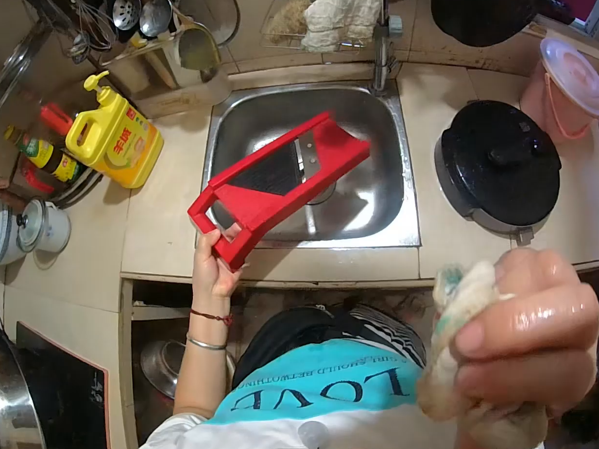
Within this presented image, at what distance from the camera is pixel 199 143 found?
0.607 m

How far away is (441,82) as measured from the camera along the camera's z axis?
0.561 meters

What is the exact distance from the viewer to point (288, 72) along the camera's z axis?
607 millimetres

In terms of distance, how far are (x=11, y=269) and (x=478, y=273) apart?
108.3 centimetres

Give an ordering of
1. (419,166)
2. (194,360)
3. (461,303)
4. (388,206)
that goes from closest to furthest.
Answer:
(461,303), (194,360), (419,166), (388,206)

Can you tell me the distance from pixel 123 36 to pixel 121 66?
4.71 inches

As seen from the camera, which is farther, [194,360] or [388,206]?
[388,206]

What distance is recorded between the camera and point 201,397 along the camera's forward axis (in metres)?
0.359

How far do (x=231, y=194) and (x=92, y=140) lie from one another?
292mm

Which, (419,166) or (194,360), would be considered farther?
(419,166)

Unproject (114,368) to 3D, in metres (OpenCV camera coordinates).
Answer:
(-0.403, 0.324, 0.507)

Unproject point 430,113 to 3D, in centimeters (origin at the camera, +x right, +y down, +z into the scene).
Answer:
(27.2, -22.6, 54.3)

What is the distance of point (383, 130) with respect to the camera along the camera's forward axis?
66.3 centimetres

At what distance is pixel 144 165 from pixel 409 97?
587 mm

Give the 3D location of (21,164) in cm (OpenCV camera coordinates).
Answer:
(-71.3, -15.6, 50.1)

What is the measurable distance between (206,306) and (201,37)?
0.439 meters

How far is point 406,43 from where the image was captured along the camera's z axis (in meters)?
0.538

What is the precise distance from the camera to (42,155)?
0.470 m

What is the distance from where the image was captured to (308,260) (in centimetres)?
52.0

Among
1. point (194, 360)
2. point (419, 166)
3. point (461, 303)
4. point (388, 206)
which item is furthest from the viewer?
point (388, 206)

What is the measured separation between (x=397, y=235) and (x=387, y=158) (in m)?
0.227

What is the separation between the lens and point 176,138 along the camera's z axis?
619 mm
